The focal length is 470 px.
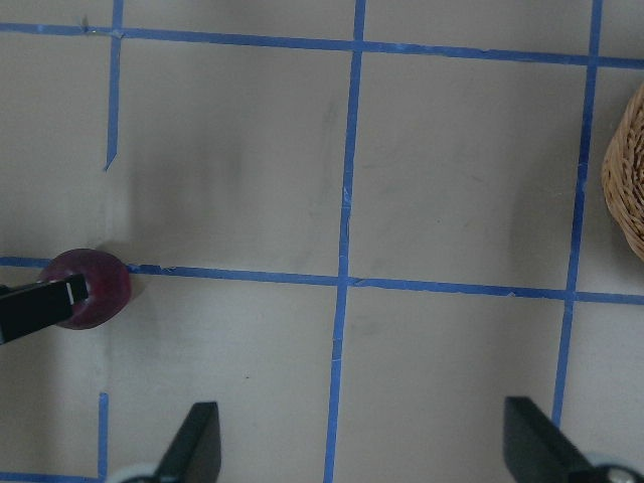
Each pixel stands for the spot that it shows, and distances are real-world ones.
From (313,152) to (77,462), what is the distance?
41.9cm

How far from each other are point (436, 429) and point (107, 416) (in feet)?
1.15

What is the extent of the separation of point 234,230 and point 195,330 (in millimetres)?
113

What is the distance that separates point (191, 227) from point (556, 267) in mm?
377

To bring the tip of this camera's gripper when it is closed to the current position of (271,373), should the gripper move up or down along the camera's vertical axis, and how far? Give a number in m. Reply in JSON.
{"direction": "down", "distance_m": 0.082}

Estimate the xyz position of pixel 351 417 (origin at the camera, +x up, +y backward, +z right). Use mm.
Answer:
(-186, -496, 29)

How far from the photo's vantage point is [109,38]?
0.47m

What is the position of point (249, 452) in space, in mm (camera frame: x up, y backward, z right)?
(-226, -501, -80)

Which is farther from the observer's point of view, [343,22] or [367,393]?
[367,393]

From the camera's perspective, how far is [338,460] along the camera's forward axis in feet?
1.64

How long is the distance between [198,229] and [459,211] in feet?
0.88

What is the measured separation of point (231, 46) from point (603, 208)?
0.41 m

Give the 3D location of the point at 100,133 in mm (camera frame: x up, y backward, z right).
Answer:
(110, -475, -228)

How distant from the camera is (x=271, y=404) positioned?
496 mm

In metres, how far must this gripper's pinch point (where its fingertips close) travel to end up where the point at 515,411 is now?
0.05

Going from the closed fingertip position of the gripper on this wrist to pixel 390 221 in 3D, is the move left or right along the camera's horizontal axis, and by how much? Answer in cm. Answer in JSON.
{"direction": "right", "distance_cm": 5.6}

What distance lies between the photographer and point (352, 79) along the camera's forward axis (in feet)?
1.53

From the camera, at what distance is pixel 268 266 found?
48.3 cm

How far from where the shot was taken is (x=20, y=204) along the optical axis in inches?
19.02

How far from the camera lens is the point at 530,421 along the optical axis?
0.13 m

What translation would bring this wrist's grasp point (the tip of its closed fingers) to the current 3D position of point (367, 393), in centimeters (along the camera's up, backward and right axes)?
(-10.3, -33.4, 3.4)

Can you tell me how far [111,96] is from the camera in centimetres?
47.2

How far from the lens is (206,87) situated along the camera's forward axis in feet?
1.54
